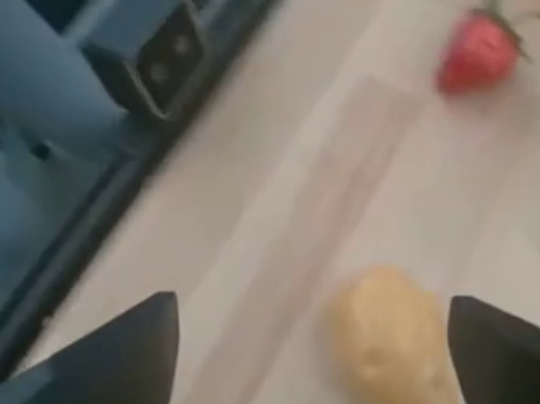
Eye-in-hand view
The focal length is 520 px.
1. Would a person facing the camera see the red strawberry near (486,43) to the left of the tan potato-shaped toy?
Yes
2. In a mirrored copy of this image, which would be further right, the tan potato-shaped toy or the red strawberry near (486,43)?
The tan potato-shaped toy
